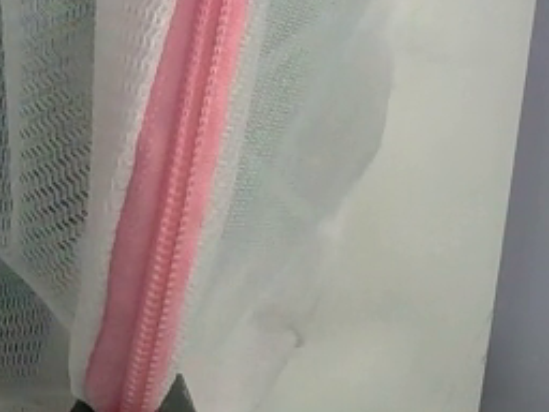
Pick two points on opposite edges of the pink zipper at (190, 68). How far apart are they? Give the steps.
True size ≈ 1.0 cm
Edge pixels: (161, 61), (232, 79)
Size in pixels = √((232 − 161)² + (79 − 61)²) = 73 px
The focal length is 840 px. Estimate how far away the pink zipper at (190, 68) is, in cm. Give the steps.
Depth = focal length × true size ÷ size in pixels = 840 × 1.0 ÷ 73 = 11.5 cm
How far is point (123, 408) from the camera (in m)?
0.118
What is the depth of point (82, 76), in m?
0.129
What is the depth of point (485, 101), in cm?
61.4
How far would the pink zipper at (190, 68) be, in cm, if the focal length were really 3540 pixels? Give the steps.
Depth = focal length × true size ÷ size in pixels = 3540 × 1.0 ÷ 73 = 48.5 cm
